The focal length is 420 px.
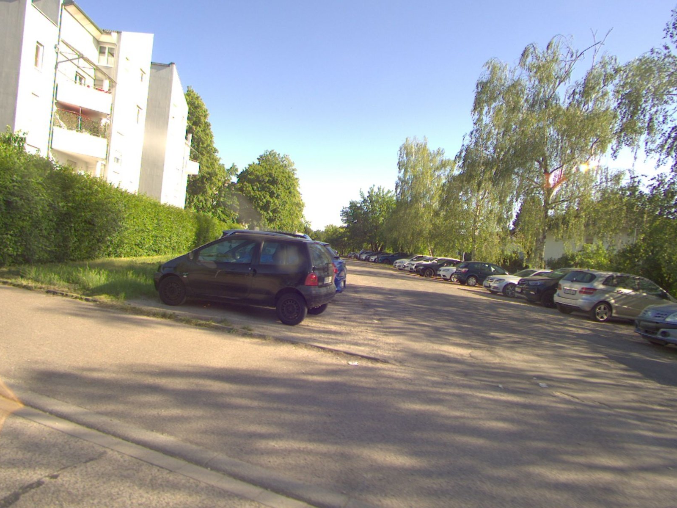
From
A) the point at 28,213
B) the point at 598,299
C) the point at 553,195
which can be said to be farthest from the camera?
the point at 553,195

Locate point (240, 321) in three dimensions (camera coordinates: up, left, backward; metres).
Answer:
(-1.08, 1.63, -6.93)

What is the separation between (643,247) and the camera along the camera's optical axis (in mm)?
14922

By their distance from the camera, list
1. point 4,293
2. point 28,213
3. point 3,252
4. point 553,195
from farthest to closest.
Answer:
point 553,195, point 28,213, point 3,252, point 4,293

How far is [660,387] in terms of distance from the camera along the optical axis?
568 cm

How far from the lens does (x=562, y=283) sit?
46.8 feet

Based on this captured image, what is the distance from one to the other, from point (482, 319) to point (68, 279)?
9188 mm

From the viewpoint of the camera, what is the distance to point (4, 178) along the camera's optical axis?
30.9 ft

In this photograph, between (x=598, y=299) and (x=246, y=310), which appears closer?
(x=246, y=310)

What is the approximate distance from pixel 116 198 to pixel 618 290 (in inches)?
667

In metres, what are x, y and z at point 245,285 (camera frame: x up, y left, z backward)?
(-0.53, 1.63, -7.31)

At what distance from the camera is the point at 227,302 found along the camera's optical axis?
7.47 metres

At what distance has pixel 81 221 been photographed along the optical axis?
1213 centimetres

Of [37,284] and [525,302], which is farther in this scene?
[525,302]

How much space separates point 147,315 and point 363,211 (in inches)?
2609

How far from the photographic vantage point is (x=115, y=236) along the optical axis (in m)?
14.3

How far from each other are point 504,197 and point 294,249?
2244cm

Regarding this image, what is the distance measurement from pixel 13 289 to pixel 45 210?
11.6ft

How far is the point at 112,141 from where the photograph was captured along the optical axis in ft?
95.2

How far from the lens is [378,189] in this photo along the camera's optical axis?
74173 mm

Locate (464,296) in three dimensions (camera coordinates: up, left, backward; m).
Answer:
(-1.54, -4.76, -15.74)

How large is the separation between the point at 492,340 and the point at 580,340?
236 centimetres
